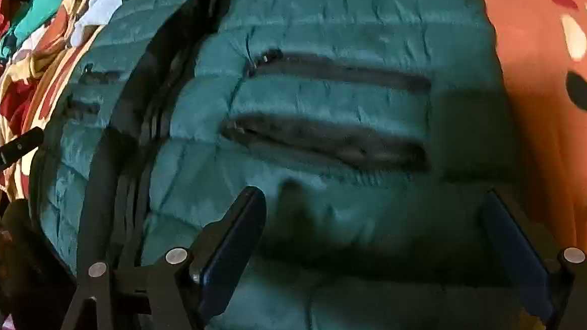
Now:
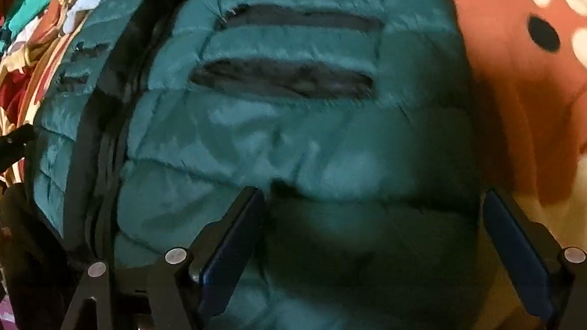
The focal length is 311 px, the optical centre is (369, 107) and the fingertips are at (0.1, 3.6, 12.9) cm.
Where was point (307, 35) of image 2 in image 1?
[351, 94]
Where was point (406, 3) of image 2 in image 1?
[453, 62]
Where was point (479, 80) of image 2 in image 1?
[526, 147]
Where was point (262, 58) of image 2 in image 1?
[303, 118]
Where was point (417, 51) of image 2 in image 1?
[466, 116]
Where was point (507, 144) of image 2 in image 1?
[551, 213]
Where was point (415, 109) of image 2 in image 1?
[468, 183]
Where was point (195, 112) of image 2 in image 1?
[228, 173]
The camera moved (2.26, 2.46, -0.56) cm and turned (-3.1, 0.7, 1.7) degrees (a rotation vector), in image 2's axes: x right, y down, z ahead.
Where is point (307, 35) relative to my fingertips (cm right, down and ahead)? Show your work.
Match in image 1: (351, 94)
Lens distortion: small
With the camera's turn undone = (351, 94) rotated by (3.1, -0.7, -1.7) degrees = (346, 78)
Parallax in y = 78 - 35 = 43 px
Pixels from centre = 78 - 107 = -29 px
Depth = (focal length · move down - pixels from centre · move ahead) / parallax = (311 · 2.46 - (-29) · (-0.56)) / 43 = (765.06 - 16.24) / 43 = 748.82 / 43 = 17.4 cm
Right of the camera ≈ -3.6 cm
Down from the camera ≈ -4.2 cm
Offset = (right, down, depth) - fingertips = (-3.6, -4.2, 17.4) - (0.1, 3.6, 12.9) = (-3.7, -7.8, 4.5) cm
Between the fingers? no
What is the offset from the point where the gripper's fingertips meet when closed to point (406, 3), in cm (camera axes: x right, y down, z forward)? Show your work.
Match in image 1: (453, 62)
Lens distortion: small
With the camera's turn undone = (453, 62) rotated by (3.1, -0.7, -1.7) degrees = (448, 42)
Parallax in x = 448 - 406 = 42 px
Pixels from centre = 448 - 369 = 79 px
Depth = (focal length · move right - pixels from centre · move ahead) / parallax = (311 · 2.26 - 79 · (-0.56)) / 42 = (702.86 - (-44.24)) / 42 = 747.1 / 42 = 17.8 cm
Right of the camera ≈ 2.2 cm
Down from the camera ≈ -6.2 cm
Offset = (right, down, depth) - fingertips = (2.2, -6.2, 17.8) - (0.1, 3.6, 12.9) = (2.1, -9.8, 4.9) cm
Between the fingers? no
